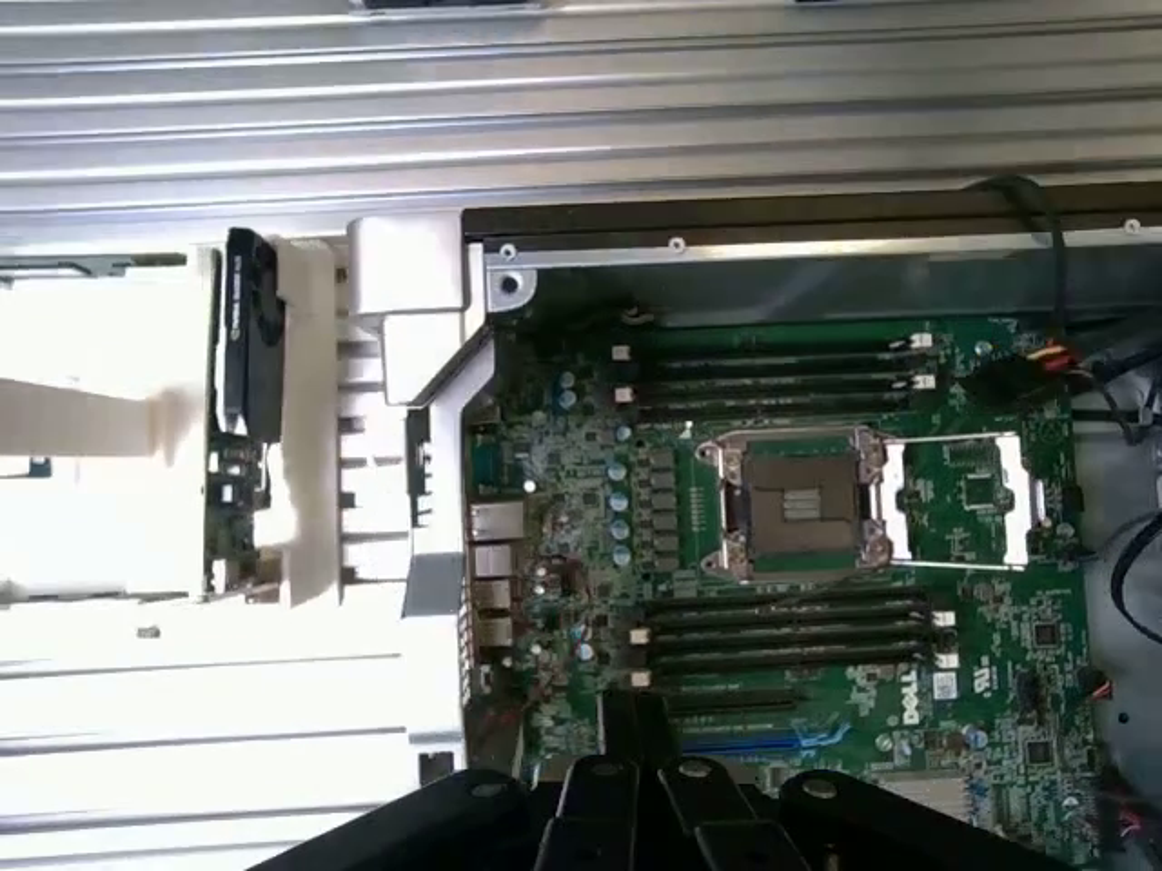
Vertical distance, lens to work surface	38 centimeters.
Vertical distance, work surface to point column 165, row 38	0 centimeters.
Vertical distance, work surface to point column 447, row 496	15 centimeters.
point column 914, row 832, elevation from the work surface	29 centimeters.
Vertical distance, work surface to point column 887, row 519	2 centimeters.
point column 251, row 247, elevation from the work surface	7 centimeters.
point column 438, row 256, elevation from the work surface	17 centimeters.
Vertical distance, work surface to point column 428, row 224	17 centimeters.
